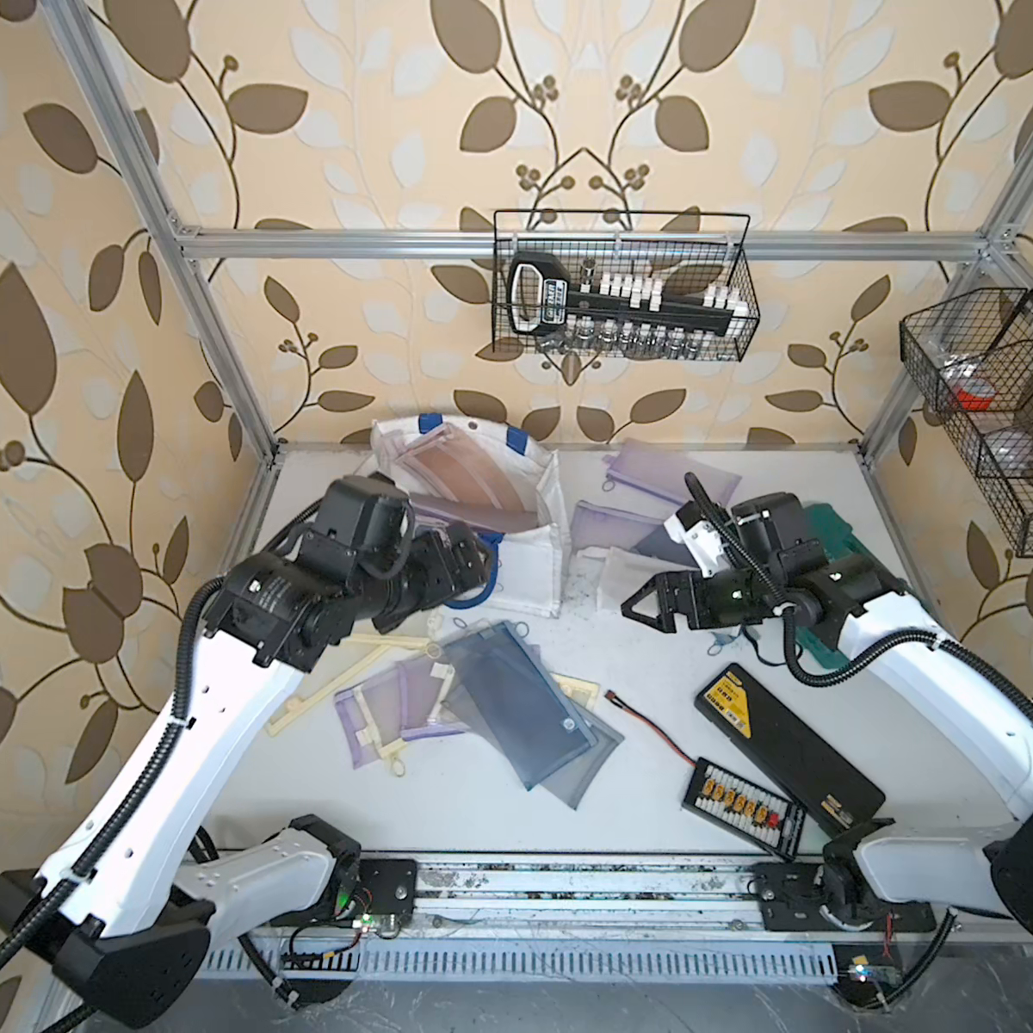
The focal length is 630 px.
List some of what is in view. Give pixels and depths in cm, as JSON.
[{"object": "pink mesh pouch", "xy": [443, 451], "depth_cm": 96.6}, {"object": "purple mesh pouch", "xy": [593, 523], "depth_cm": 113.5}, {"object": "aluminium frame", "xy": [989, 263], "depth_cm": 92.8}, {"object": "black charger board", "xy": [772, 819], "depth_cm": 79.5}]
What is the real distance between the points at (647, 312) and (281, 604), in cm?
61.6
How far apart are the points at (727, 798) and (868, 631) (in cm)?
38.4
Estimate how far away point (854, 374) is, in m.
1.130
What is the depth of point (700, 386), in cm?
116.4
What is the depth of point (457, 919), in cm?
74.3
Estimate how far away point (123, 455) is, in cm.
84.8
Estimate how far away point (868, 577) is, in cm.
57.0
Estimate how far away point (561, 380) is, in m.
1.149
